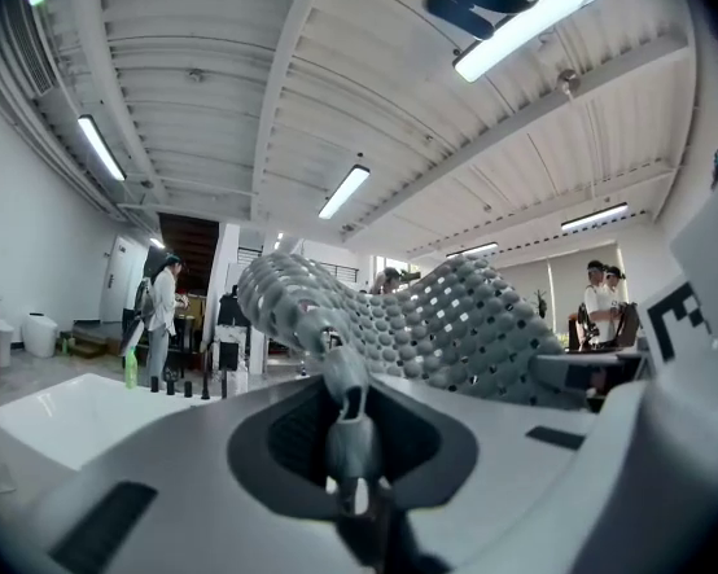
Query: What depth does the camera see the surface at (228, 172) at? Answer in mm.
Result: 2044 mm
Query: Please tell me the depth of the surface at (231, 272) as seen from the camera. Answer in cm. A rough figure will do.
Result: 394 cm
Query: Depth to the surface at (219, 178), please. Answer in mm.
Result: 2107 mm
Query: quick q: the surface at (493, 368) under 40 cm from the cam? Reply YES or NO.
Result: YES
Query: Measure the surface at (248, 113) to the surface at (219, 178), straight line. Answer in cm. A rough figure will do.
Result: 122 cm
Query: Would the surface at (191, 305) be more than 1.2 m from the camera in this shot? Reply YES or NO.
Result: YES
